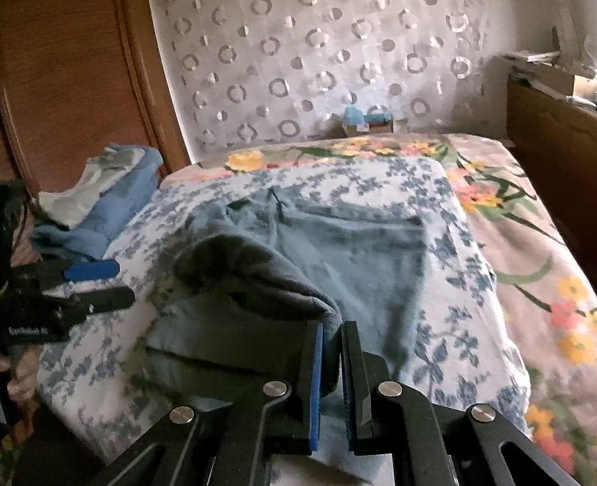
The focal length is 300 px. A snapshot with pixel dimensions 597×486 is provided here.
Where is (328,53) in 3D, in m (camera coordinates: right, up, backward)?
(0.167, 1.266, -1.782)

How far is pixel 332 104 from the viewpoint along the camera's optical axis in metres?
1.990

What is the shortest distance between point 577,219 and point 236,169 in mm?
1584

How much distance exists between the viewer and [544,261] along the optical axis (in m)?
0.513

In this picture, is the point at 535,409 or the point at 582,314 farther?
the point at 582,314

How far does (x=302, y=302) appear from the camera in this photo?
6.52 inches

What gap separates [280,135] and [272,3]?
996 mm

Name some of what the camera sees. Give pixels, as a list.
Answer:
- wooden wardrobe (64, 93)

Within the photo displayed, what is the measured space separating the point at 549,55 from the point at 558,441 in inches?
80.90

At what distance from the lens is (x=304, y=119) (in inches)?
82.01

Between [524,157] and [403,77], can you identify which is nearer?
[524,157]

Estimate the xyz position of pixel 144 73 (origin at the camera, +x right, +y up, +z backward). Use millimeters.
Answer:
(-726, 791, -1157)

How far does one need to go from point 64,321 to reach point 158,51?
96.76 inches

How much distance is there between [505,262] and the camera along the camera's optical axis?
55.3cm

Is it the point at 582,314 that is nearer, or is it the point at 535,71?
the point at 582,314

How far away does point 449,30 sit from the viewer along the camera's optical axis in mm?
1479

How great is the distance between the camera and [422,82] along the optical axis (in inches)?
68.85

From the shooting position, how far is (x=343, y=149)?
1.309 m
